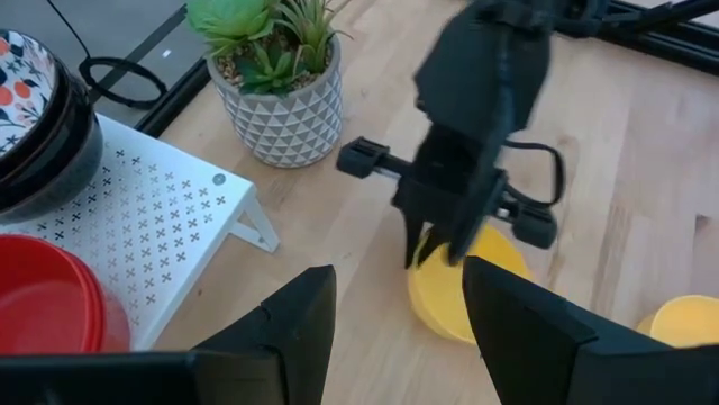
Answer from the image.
How far away is the green plant at (233, 21) from the hand's fingertips?
[1] 63.1 centimeters
[2] 131.7 centimeters
[3] 30.2 centimeters
Answer: [3]
Which ways, and how much each, should the gripper shift so its fingertips land on the white floral mini bowl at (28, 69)?
[1] left: 23.0 centimeters / up: 5.9 centimeters / forward: 15.6 centimeters
[2] right: 23.0 centimeters / down: 5.9 centimeters / forward: 15.6 centimeters
[3] right: 23.0 centimeters / up: 5.9 centimeters / forward: 15.6 centimeters
[4] left: 23.0 centimeters / down: 5.9 centimeters / forward: 15.6 centimeters
Answer: [1]
How far is the white perforated rack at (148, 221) from my fingertips?
[1] 46.4 centimeters
[2] 21.9 centimeters
Answer: [2]
